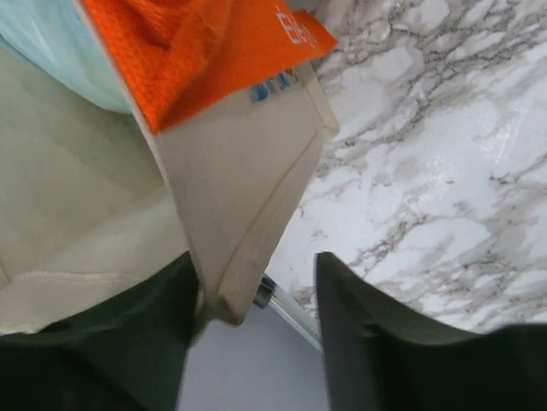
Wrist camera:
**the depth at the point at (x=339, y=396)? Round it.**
10 cm.

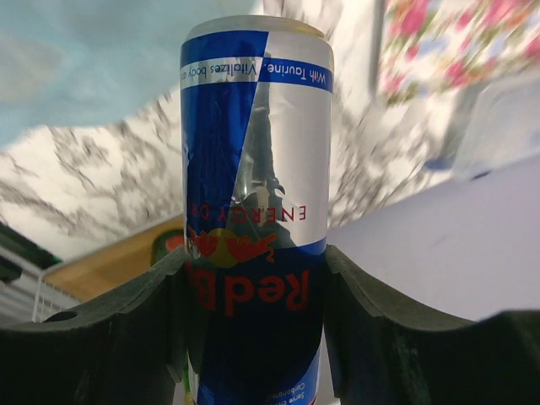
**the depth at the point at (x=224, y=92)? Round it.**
9 cm.

